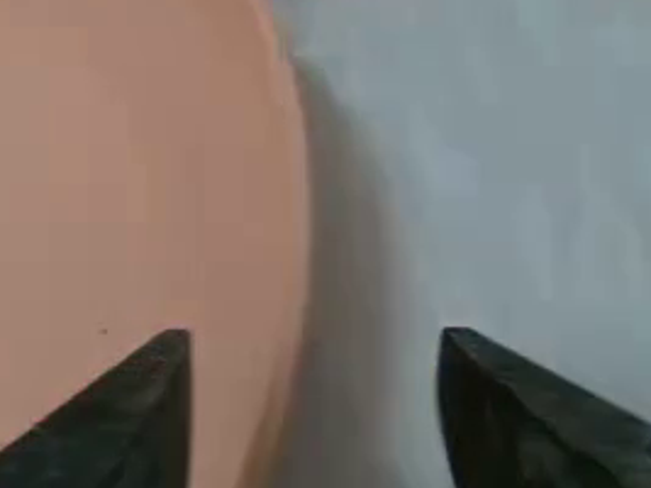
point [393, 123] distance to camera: 0.15 m
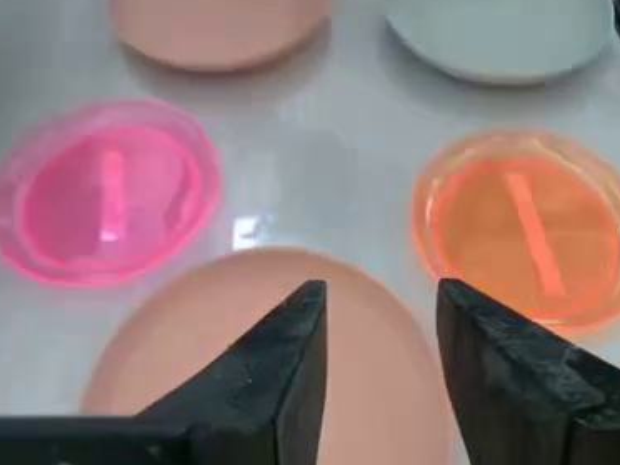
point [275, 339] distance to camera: 0.08 m
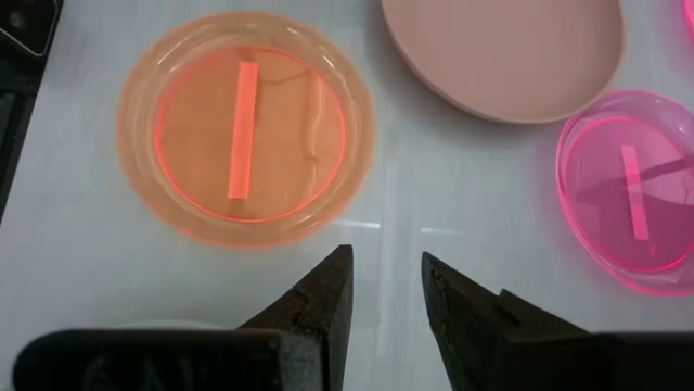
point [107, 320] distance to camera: 0.20 m
